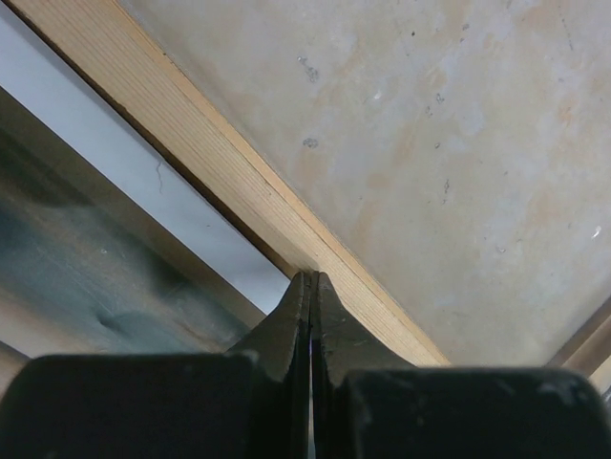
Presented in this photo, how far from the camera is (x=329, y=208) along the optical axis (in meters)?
0.166

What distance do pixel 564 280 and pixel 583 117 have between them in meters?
0.092

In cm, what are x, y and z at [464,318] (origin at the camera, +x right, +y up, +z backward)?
(8.3, -4.7, -21.3)

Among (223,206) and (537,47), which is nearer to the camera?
(223,206)

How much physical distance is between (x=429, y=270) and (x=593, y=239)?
11.2 cm

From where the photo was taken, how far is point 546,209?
0.687 feet

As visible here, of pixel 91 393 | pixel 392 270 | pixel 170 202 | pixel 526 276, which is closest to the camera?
pixel 91 393

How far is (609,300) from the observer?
0.253 meters

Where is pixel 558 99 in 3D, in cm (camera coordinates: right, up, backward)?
(11.9, 6.1, -19.0)

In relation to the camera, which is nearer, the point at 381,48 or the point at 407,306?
the point at 381,48

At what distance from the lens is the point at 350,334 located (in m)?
0.090

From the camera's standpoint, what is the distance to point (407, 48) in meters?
0.156

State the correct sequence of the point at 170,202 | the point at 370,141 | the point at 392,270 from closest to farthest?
the point at 170,202 < the point at 370,141 < the point at 392,270

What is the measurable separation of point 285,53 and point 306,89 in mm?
14

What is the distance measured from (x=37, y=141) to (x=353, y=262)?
0.385ft

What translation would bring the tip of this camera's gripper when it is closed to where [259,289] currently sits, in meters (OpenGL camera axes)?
(-0.020, -0.004, -0.014)

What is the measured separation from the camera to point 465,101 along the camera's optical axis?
17.2 centimetres

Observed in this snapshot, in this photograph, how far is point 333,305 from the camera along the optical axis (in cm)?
10.9

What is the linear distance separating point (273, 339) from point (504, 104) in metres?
0.154

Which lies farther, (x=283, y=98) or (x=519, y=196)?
(x=519, y=196)

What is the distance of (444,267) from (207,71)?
136mm

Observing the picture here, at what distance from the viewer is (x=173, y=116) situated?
131 millimetres

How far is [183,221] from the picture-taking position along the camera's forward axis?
14.6cm

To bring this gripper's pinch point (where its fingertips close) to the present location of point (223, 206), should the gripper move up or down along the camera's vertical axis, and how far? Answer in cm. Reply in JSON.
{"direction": "up", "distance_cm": 2.8}

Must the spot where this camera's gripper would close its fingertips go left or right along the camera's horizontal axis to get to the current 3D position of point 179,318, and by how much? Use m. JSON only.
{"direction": "left", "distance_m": 0.050}

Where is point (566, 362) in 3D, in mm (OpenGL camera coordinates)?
(163, -83, -253)

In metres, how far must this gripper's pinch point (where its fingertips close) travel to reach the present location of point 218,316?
0.042
